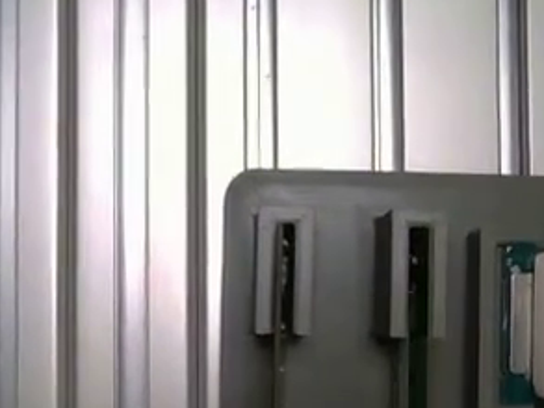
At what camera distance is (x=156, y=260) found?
22.5 cm

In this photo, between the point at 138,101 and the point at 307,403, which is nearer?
the point at 307,403

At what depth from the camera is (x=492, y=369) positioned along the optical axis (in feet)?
0.682

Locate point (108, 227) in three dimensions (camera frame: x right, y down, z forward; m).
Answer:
(-0.051, 0.007, 0.226)

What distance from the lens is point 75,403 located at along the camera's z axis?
0.217m

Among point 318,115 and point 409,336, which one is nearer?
point 409,336

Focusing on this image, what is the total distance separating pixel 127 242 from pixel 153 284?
1.6 centimetres

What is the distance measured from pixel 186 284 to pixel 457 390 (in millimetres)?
88

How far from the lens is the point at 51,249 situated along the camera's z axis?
224 mm

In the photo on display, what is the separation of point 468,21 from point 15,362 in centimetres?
17.8

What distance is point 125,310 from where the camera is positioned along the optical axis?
0.223 m

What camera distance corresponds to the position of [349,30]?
0.240 m

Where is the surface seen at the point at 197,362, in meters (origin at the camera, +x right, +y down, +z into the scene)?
(-0.023, 0.049, 0.221)

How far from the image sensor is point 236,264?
22.0cm

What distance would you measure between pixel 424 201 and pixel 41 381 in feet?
0.423

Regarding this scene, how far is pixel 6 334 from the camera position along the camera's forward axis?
8.67 inches

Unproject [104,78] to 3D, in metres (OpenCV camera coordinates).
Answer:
(-0.053, -0.039, 0.234)

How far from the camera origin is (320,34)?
0.240 metres

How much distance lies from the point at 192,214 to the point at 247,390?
0.057 metres

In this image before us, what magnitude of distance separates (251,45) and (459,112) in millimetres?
69
